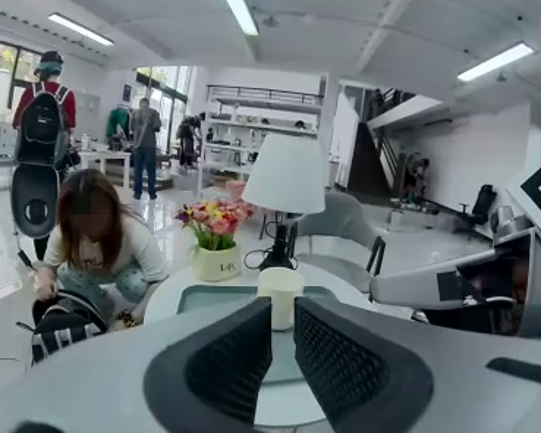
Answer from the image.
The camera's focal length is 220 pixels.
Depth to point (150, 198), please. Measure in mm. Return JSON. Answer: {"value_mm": 3621}
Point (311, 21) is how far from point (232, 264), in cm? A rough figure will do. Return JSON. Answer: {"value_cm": 312}
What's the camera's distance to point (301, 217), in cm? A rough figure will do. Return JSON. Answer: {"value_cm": 130}
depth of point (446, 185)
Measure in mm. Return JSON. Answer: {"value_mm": 4398}
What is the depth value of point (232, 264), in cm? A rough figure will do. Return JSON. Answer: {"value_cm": 55}
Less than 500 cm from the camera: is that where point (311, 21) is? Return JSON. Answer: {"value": true}
